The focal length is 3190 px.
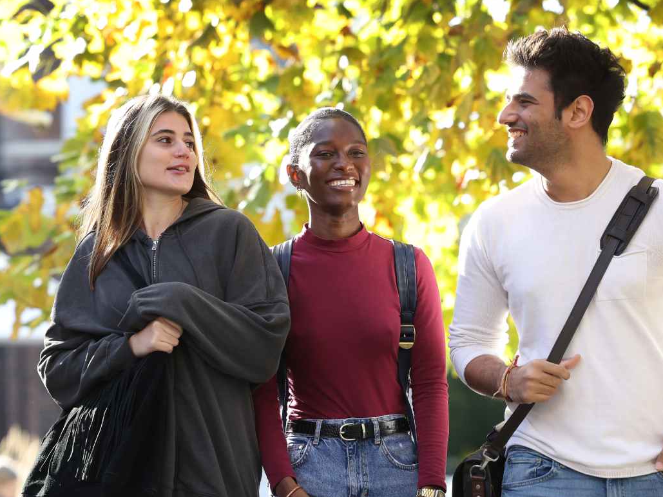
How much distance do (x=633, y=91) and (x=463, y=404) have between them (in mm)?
36919

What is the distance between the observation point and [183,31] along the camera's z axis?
14.1m

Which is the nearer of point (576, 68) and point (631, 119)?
point (576, 68)

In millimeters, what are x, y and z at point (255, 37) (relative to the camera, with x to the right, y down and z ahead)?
(-320, -891, 13431)

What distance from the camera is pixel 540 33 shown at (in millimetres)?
8408

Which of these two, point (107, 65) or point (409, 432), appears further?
point (107, 65)

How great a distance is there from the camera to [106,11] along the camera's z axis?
47.9 feet

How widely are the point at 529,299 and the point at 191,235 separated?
0.93 meters

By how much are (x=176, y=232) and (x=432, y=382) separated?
0.87 metres

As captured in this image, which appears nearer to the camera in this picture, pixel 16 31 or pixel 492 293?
pixel 492 293

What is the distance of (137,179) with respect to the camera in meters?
8.56

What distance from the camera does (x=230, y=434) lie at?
321 inches

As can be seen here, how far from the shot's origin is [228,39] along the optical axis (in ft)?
48.6

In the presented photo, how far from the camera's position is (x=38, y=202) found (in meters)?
14.9

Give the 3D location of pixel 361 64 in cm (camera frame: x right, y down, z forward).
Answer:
(13, -81, 1408)

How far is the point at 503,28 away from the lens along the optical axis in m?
12.7

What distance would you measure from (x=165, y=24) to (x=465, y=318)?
19.0 feet

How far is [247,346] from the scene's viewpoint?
803 centimetres

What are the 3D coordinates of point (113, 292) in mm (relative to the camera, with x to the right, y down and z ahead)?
(-571, 116, 8348)

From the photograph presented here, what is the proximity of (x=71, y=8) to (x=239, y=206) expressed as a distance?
1248mm

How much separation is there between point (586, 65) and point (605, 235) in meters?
0.51
